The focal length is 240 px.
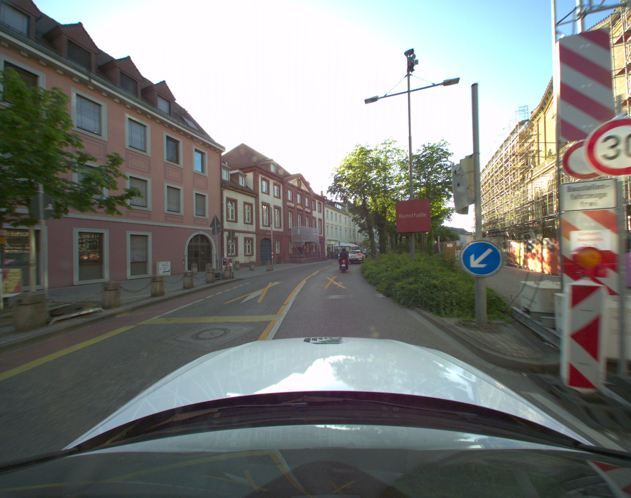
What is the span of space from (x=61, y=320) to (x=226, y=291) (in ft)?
15.5

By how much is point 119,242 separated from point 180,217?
445cm

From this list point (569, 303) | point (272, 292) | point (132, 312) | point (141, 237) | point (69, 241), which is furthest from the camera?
point (141, 237)

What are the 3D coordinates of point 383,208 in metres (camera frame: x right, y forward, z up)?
(6.68, 24.78, 4.04)

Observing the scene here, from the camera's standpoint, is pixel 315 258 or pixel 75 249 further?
pixel 315 258

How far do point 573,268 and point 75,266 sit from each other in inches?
736

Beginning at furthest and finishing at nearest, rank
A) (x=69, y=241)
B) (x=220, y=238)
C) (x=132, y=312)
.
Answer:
(x=220, y=238) > (x=69, y=241) > (x=132, y=312)

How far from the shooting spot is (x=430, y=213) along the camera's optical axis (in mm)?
10258

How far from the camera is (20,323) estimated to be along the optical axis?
4.75 metres

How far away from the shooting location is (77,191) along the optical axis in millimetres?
6914

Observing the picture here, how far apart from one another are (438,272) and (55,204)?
10202 mm

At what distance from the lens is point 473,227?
5604 cm

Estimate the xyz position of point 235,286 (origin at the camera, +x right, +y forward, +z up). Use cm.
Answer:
(-393, 1105, -180)

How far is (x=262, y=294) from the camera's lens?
27.6 feet

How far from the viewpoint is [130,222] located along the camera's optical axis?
14.6 metres

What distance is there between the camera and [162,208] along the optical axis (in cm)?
1656

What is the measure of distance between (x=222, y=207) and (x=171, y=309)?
54.9ft

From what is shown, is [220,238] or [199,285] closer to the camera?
[199,285]

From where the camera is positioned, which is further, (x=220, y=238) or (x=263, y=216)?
(x=263, y=216)

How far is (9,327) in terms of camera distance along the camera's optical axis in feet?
16.2

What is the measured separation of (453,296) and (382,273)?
3202 mm

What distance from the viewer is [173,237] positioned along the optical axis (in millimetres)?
17275

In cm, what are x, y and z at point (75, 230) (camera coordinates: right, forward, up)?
(-1269, 1228, 87)
